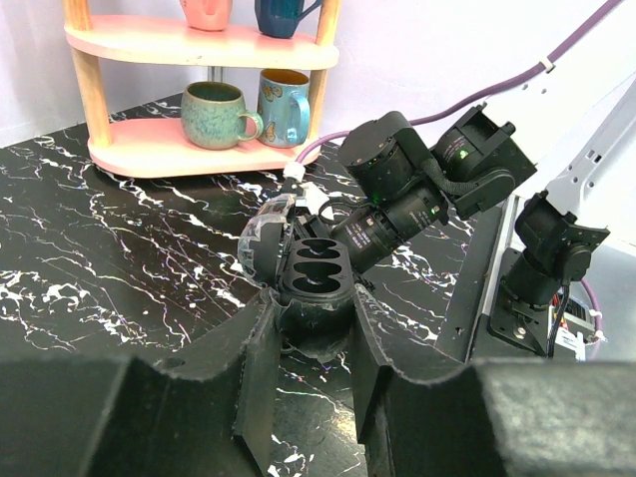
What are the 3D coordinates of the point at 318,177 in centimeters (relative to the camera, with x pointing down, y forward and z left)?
(-11.1, 70.7, -0.2)

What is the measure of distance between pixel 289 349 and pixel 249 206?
26.4cm

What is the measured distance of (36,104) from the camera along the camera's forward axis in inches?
24.75

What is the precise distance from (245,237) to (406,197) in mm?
274

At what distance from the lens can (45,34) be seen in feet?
1.957

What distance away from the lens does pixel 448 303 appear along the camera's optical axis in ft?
1.686

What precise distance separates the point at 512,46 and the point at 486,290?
0.423 metres

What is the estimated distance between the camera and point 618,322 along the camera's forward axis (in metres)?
0.535

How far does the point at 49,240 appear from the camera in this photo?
47.3 cm

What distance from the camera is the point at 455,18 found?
26.19 inches

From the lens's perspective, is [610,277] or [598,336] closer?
[598,336]

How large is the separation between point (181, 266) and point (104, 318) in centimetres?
10.5

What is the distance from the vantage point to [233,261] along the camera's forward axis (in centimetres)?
49.9

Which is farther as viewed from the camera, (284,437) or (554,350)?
(554,350)

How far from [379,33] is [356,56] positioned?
0.201 feet

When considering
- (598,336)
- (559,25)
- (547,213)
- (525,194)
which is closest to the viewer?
(547,213)

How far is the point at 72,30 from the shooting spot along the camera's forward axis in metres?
0.495

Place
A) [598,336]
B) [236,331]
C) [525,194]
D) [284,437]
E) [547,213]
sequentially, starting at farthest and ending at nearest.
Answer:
[525,194]
[598,336]
[547,213]
[284,437]
[236,331]

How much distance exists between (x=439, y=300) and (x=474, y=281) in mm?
82

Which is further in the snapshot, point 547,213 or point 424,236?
point 424,236

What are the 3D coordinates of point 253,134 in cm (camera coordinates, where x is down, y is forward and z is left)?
(-17.4, 65.0, 10.8)

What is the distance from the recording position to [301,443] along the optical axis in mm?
339

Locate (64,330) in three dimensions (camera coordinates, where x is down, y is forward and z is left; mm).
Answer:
(92, 383, 252)
